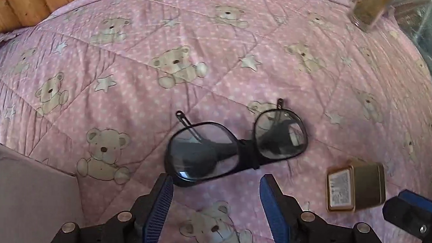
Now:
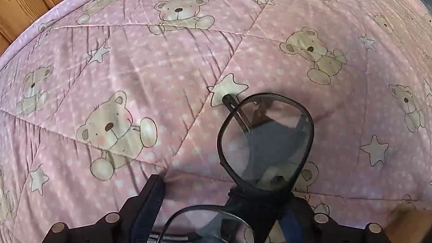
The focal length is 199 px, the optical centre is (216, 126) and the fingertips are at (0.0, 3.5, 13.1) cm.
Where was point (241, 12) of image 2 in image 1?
[265, 24]
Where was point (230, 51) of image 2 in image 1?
[255, 43]
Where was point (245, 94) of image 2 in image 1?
[259, 66]
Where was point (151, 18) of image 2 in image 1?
[209, 12]
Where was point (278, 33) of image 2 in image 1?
[285, 41]
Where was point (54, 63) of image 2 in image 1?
[133, 19]
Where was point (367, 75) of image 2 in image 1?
[339, 78]
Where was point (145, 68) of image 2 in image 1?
[204, 39]
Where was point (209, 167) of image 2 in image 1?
[233, 94]
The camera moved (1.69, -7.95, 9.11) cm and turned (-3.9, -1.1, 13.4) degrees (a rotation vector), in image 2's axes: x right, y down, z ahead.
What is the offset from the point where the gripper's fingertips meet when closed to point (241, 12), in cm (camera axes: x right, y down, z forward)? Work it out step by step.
Match in image 1: (265, 24)
Lens distortion: too large to triangulate
Depth ≈ 16.9 cm
Right of the camera ≈ 2.5 cm
Down from the camera ≈ -10.9 cm
Offset = (right, down, depth) - fingertips = (2.5, -10.9, 16.9) - (0.0, 3.5, 13.1) = (2.5, -14.4, 3.8) cm
Between the fingers? no
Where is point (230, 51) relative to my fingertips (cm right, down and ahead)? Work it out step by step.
Match in image 1: (255, 43)
Lens distortion: too large to triangulate
Depth ≈ 15.2 cm
Right of the camera ≈ 1.2 cm
Down from the camera ≈ -6.0 cm
Offset = (right, down, depth) - fingertips = (1.2, -6.0, 15.2) - (0.0, 3.5, 13.1) = (1.2, -9.5, 2.1) cm
Between the fingers? no
